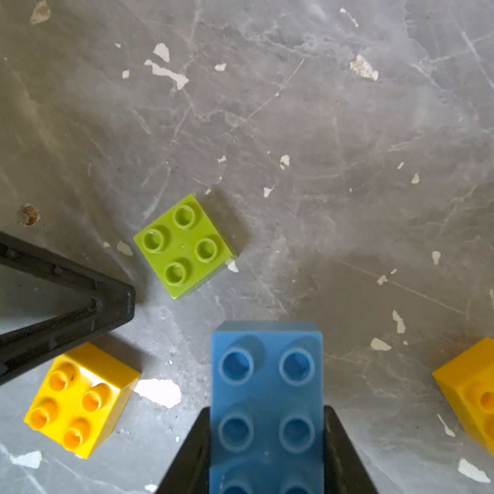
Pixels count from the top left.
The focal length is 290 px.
Input: Pulled directly away from the camera, would the yellow brick at pixel (488, 380) lead the way ahead of the blue brick at pixel (268, 355)?
A) yes
B) no
Output: A
Input: Would the blue brick at pixel (268, 355) need a longer hook than the square lime-green brick at pixel (182, 245) to pull it in to the camera?
A) yes
B) no
Output: B
Input: Told to pick the object farther right in the photo, which should the robot choose: the blue brick at pixel (268, 355) or the yellow brick at pixel (488, 380)?
A) the yellow brick
B) the blue brick
Output: A
Input: In a mirrored copy of this image, which would be further left, the yellow brick at pixel (488, 380) or the blue brick at pixel (268, 355)?
A) the yellow brick
B) the blue brick
Output: A
